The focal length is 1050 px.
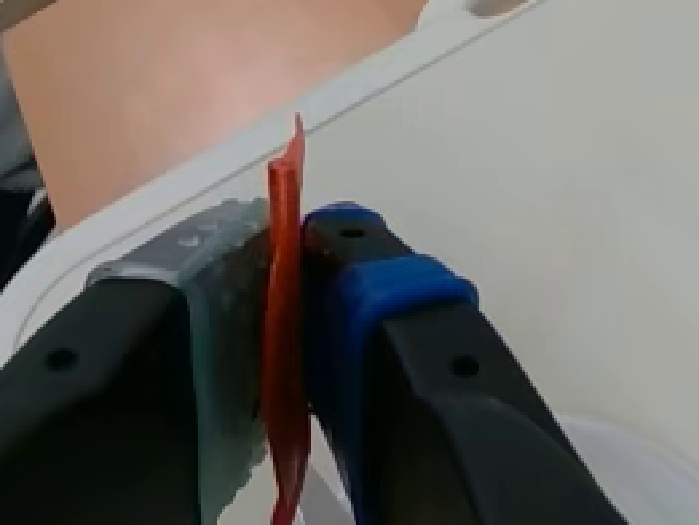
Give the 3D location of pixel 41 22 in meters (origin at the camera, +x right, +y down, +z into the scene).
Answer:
(-0.242, -0.190, 0.830)

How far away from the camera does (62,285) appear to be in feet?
1.209

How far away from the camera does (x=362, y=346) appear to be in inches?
4.03

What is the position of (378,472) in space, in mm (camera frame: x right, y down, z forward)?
(3, 21, 105)

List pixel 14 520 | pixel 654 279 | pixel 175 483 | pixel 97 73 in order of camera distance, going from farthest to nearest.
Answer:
pixel 97 73 > pixel 654 279 > pixel 175 483 > pixel 14 520

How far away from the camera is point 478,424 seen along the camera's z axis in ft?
0.268

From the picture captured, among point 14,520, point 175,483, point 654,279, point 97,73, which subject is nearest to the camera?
point 14,520

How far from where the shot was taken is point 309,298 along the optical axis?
0.391ft

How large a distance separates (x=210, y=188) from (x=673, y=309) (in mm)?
164

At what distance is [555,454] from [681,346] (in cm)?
22.3

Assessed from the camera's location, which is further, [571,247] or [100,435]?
[571,247]

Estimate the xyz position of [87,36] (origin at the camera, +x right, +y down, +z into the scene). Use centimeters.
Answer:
(-20.0, -17.3, 80.3)

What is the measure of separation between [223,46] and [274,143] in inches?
15.56

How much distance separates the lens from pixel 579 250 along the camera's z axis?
0.313 m

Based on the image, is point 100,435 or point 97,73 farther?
point 97,73

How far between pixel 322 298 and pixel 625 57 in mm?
259

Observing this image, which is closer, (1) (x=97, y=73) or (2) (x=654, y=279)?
(2) (x=654, y=279)

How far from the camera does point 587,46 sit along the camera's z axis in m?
0.351

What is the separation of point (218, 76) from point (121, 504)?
0.660 m

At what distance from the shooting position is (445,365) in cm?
9.2

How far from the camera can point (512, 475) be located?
0.250 ft

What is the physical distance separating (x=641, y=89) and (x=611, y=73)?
1.3 cm

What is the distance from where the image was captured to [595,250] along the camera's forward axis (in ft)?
1.022
